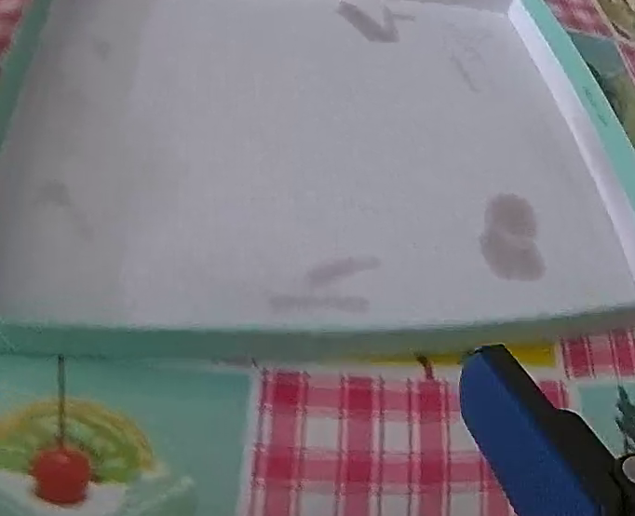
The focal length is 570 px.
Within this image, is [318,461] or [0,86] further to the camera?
[0,86]

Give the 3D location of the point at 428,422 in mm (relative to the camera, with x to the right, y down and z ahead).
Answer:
(40, 58, 195)

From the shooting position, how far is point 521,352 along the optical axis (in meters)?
0.216

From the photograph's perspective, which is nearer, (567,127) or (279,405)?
(279,405)

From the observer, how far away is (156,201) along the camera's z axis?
222mm

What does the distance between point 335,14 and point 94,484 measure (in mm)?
267

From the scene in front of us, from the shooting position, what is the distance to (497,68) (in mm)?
304

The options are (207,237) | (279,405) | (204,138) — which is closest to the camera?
(279,405)

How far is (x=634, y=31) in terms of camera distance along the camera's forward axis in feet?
1.224

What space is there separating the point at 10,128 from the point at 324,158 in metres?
0.139

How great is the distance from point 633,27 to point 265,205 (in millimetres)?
347

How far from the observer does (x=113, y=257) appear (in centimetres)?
20.5

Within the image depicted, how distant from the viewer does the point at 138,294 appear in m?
0.200

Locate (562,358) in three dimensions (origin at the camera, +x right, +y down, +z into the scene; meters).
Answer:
(0.101, 0.043, 0.218)

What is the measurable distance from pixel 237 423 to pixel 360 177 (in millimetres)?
117

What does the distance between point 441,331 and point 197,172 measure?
0.118 m

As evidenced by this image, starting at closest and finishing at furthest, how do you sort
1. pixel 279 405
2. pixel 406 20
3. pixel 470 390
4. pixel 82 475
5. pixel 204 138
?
pixel 470 390 < pixel 82 475 < pixel 279 405 < pixel 204 138 < pixel 406 20

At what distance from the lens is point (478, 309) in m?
0.221

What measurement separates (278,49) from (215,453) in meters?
0.200

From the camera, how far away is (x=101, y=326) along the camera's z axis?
0.165 m

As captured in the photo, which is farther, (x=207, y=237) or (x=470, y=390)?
(x=207, y=237)

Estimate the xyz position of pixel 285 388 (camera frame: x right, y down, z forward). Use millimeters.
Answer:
(-10, 45, 194)

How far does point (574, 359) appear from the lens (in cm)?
21.9
